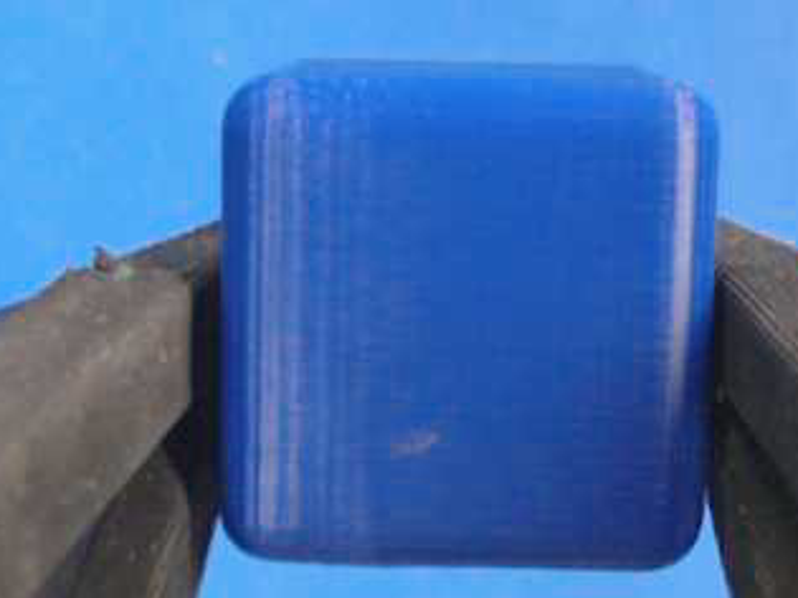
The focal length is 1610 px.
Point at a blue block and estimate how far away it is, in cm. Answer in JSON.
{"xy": [467, 348], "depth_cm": 12.8}
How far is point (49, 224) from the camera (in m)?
0.299
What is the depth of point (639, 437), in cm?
12.9
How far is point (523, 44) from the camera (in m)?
0.300
